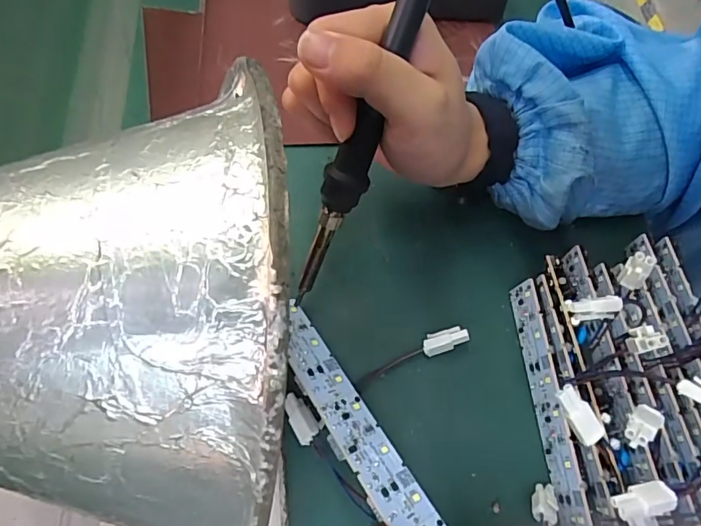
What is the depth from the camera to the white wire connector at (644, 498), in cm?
19.5
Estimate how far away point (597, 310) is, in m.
0.23
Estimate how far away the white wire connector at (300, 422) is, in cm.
24.7
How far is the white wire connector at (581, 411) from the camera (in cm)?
20.6
